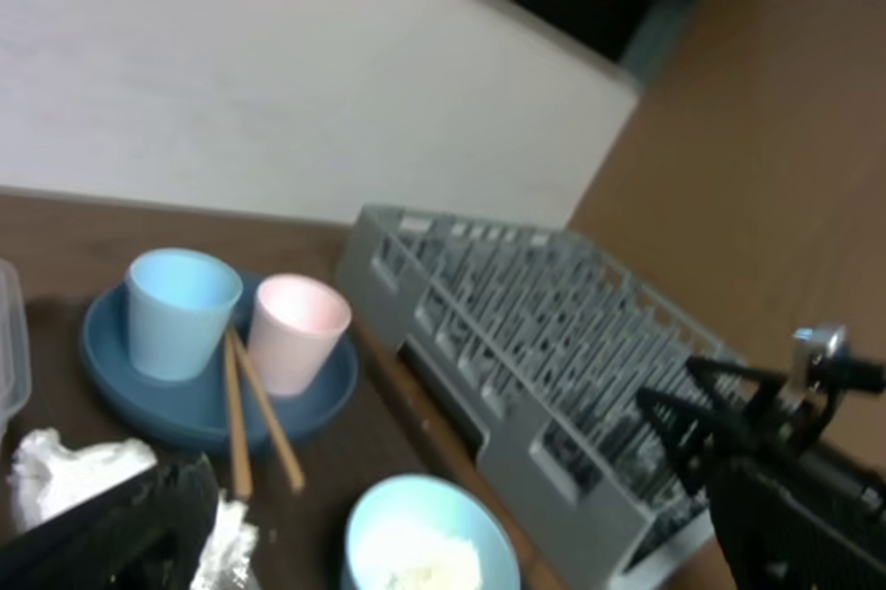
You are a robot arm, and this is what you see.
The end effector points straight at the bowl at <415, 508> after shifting 0.03 metres left and 0.23 metres down.
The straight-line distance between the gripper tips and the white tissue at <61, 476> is 0.28 metres.
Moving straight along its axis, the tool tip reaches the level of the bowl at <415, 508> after 0.21 metres.
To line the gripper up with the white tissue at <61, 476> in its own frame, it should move 0.21 metres left and 0.13 metres down.
